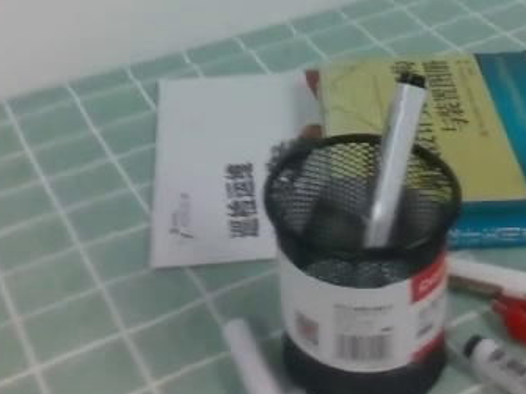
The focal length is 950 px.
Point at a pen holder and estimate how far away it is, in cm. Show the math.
Location: (363, 310)
Endpoints: (280, 272), (445, 272)
Apparent size = 445 − 280 = 165 px
Real size ≈ 7.4 cm
Distance = focal length × real size / apparent size = 950 × 7.4 / 165 = 42.6 cm
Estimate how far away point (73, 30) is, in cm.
69.3
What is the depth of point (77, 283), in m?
0.532
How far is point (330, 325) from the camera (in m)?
0.426
